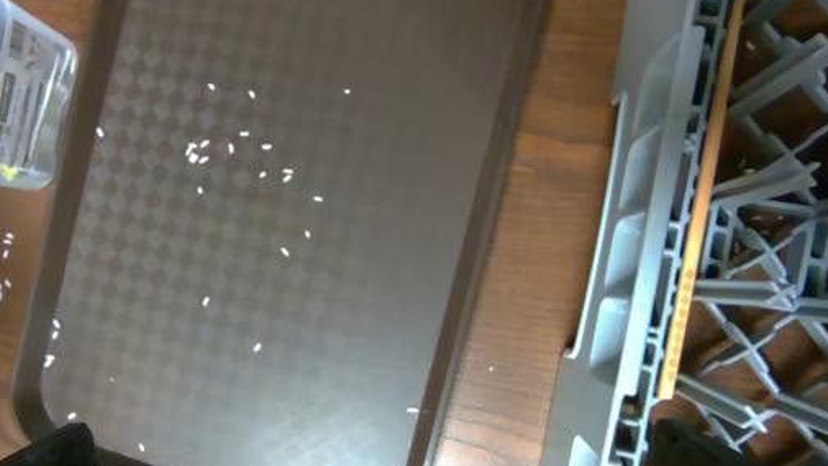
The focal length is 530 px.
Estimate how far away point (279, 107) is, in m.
0.36
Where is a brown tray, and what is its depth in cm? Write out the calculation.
Location: (258, 397)
Opposite edges: (60, 172), (477, 277)
Span in the image = √((477 - 60)² + (277 - 172)²) = 430 px
True span ≈ 30.4 cm
Depth = focal length · true span / span in the image = 530 · 30.4 / 430 = 37.5 cm
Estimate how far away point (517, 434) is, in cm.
32.9
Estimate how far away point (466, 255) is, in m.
0.33
